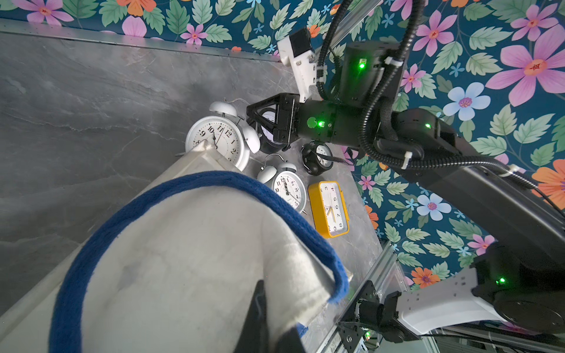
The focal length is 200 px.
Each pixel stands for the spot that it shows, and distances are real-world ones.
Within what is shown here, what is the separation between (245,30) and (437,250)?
0.854 m

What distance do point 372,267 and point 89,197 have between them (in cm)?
73.7

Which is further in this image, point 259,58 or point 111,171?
point 259,58

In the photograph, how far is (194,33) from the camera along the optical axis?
0.456m

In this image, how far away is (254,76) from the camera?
1.837ft

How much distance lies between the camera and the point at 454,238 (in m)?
0.601

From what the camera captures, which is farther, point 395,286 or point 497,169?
point 395,286

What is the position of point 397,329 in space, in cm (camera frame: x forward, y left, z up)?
(40.8, -25.9, -29.4)

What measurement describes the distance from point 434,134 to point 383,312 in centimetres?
40.1

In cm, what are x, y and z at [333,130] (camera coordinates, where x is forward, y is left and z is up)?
(27.8, -8.5, 6.3)

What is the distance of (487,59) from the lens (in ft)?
1.532

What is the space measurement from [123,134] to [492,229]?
1.787 ft

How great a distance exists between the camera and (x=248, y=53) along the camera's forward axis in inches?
22.59

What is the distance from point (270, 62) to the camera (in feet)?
2.042

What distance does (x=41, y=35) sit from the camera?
306mm

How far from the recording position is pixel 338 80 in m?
0.253

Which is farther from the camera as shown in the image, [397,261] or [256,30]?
[397,261]

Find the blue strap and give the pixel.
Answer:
(182, 187)
